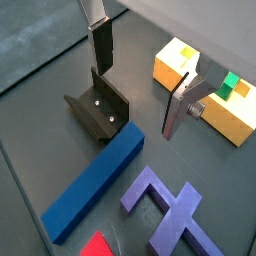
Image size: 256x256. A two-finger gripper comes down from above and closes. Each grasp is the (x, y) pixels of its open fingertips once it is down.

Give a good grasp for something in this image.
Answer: [[84, 164], [115, 198]]

